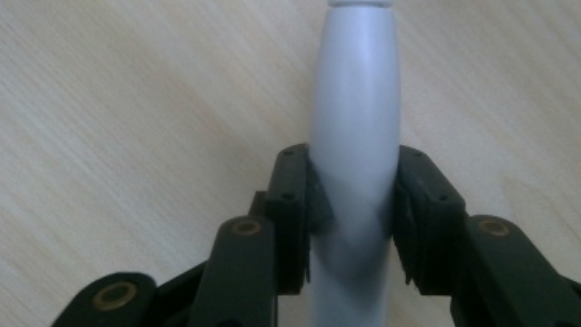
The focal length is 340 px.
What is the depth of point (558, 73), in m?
0.138
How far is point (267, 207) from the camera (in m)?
0.073
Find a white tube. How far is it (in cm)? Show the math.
Pixel: (356, 108)
Endpoints: (310, 148), (397, 148)
Span in the image = 397 - 310 = 87 px
Real span ≈ 2.2 cm
Distance = focal length * real span / span in the image = 340 * 2.2 / 87 = 8.6 cm
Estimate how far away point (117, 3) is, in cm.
12.9
